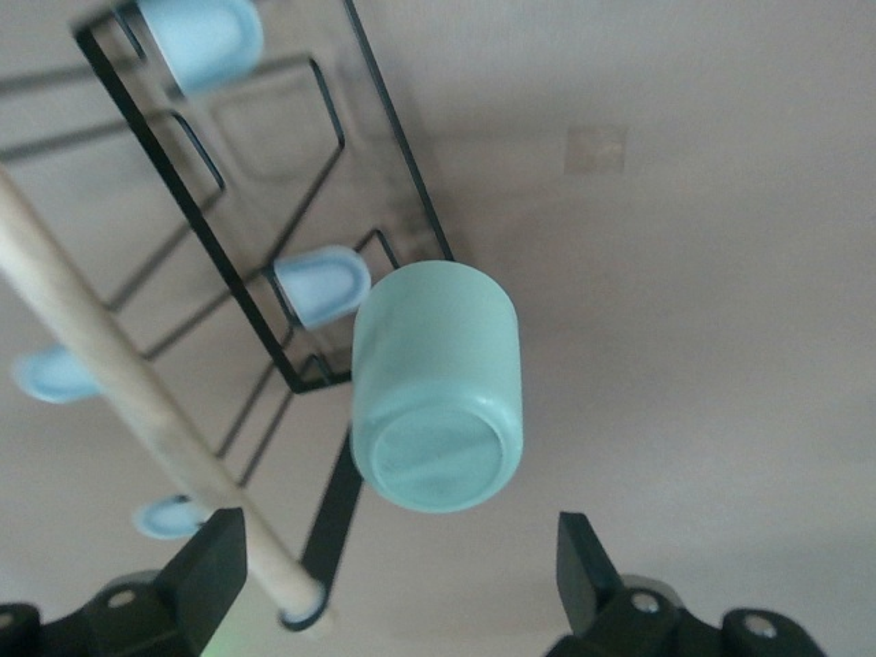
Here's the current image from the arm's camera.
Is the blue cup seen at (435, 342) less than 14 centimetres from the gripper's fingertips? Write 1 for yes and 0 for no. 1
